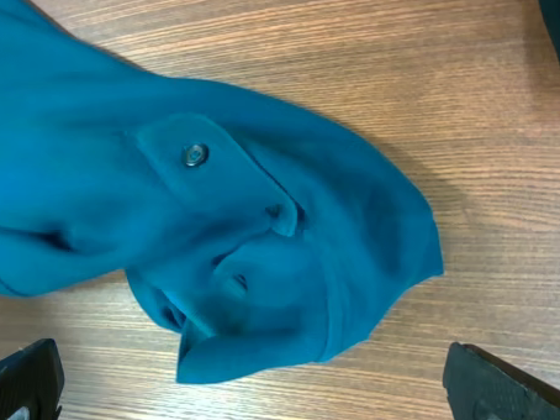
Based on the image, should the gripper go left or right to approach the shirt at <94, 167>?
left
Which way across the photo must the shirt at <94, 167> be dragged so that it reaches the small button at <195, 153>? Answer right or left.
right
